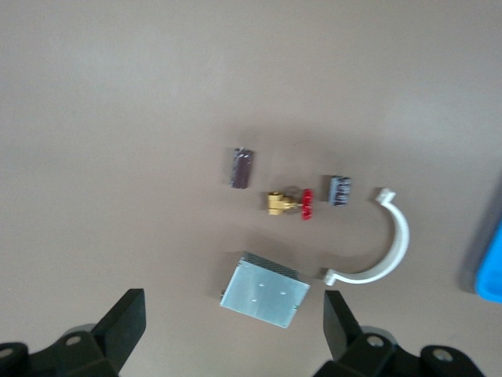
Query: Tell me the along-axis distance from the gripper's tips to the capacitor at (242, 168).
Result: Roughly 331mm.
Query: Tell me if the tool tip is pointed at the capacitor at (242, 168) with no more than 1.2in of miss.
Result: No.
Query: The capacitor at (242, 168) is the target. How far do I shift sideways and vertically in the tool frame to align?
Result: 7mm left, then 71mm up.
